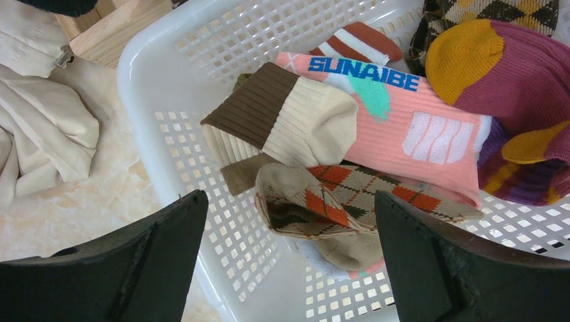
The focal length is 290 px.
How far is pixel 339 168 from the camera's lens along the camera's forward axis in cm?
23.9

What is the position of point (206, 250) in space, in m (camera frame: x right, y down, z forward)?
(-0.061, 0.066, 0.212)

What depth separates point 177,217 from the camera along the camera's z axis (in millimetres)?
111

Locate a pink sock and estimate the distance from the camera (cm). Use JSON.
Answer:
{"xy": [417, 134], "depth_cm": 23.4}

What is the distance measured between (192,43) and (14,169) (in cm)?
22.7

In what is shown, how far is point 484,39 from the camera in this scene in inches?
8.13

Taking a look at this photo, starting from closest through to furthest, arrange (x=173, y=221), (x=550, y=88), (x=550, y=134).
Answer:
(x=173, y=221) < (x=550, y=134) < (x=550, y=88)

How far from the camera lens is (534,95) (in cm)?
23.2

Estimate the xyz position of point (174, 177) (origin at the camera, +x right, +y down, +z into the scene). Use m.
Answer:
(-0.084, 0.012, 0.212)

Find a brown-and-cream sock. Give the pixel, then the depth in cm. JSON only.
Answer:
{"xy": [296, 121], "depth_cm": 23.7}

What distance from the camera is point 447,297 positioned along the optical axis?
0.261 ft

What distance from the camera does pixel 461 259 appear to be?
0.073 meters

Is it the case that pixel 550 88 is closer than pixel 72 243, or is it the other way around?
pixel 550 88

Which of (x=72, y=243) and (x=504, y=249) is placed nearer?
(x=504, y=249)

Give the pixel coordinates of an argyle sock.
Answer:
[343, 194]

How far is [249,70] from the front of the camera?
280 mm

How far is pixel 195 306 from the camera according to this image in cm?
32.9

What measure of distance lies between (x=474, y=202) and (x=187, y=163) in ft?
0.775

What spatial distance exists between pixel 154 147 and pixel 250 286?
13.2 centimetres

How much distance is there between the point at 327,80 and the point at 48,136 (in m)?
0.271
